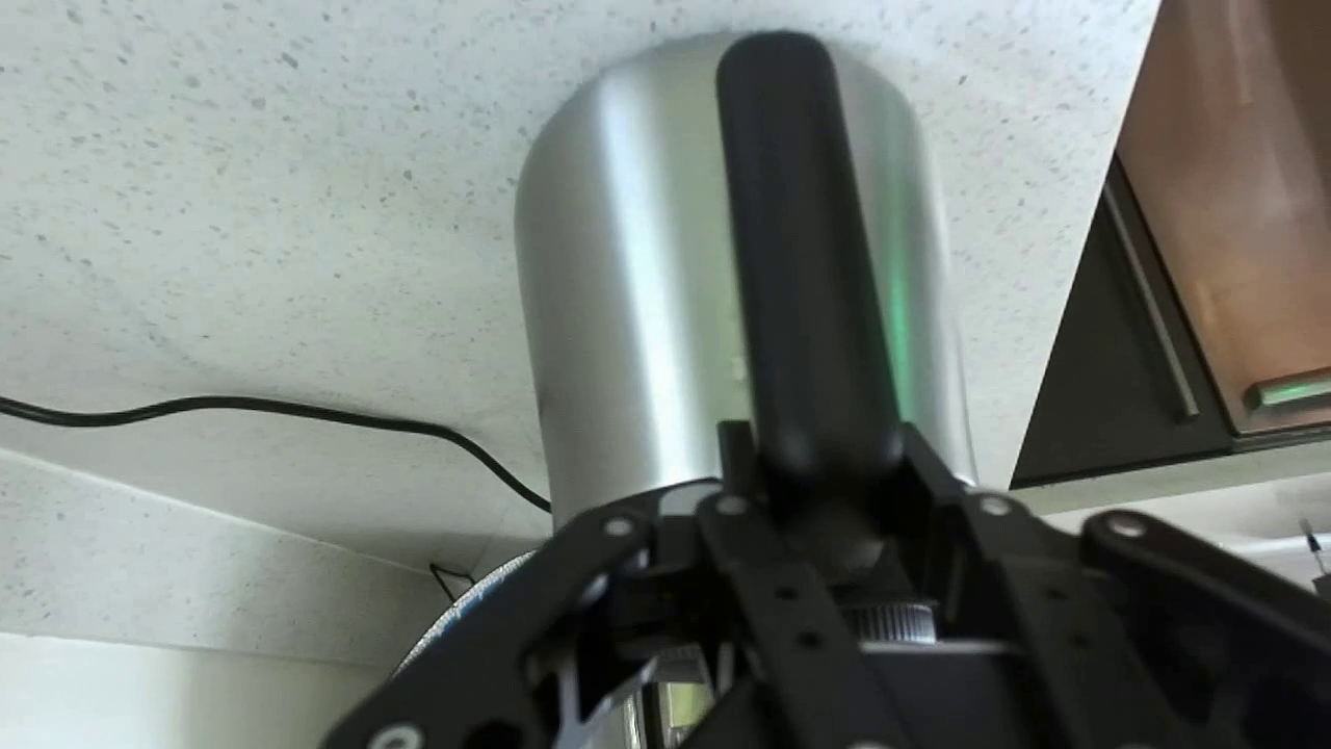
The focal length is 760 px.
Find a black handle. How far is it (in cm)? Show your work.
Pixel: (819, 372)
Edge pixels: (738, 271), (869, 254)
Apparent span = √((869 − 738)² + (271 − 254)²) = 132 px
Real span ≈ 2.8 cm
Depth = focal length × real span / apparent span = 760 × 2.8 / 132 = 16.1 cm
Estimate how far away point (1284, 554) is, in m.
1.150
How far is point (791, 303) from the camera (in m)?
0.154
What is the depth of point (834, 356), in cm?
14.9
